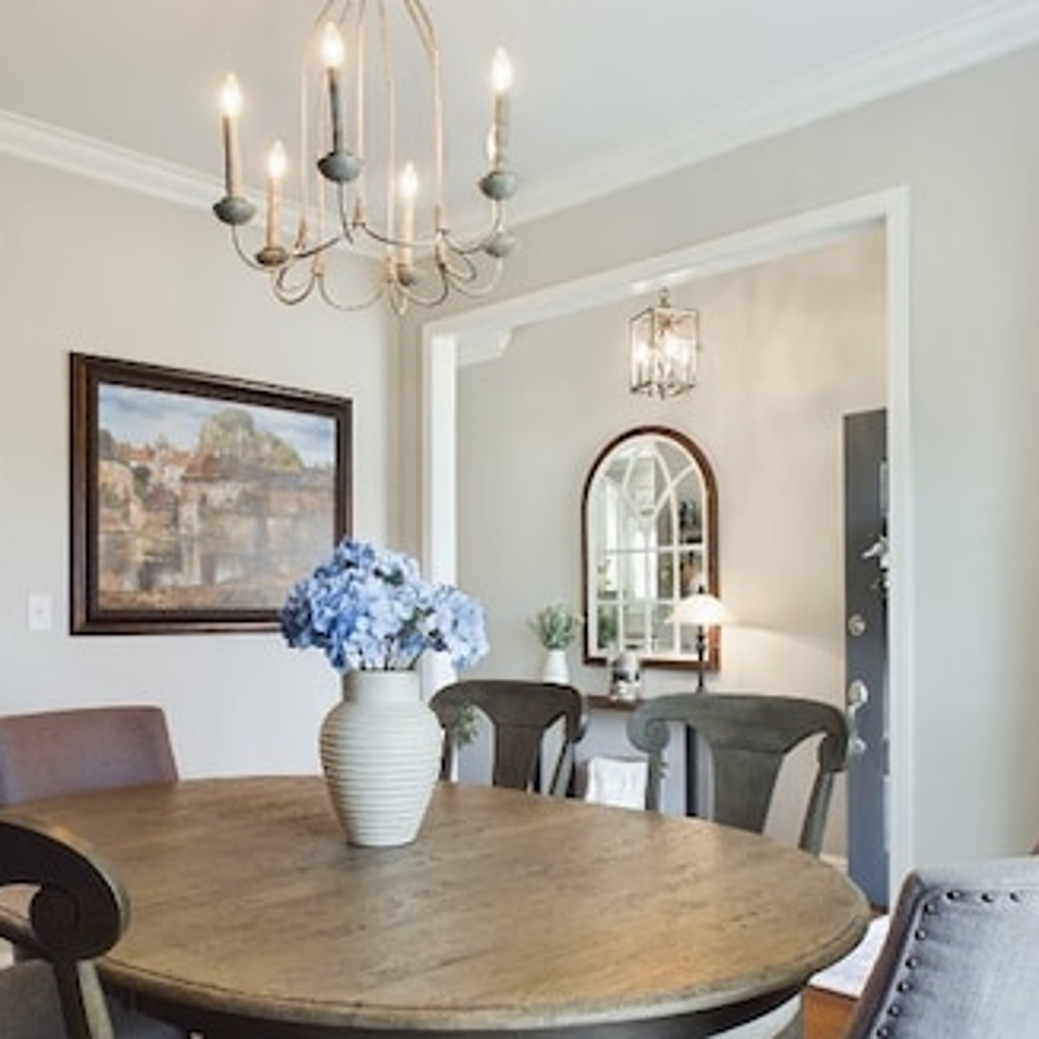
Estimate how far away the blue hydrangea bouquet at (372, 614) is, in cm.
177.5
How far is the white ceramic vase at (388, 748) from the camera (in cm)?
174.3
